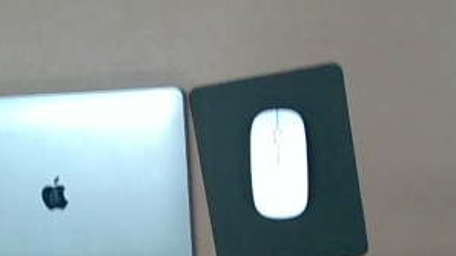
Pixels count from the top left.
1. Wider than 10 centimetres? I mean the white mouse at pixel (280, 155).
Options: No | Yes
No
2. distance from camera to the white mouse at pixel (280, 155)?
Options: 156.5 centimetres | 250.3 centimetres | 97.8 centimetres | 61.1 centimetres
61.1 centimetres
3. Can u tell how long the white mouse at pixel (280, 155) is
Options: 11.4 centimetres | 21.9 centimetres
11.4 centimetres
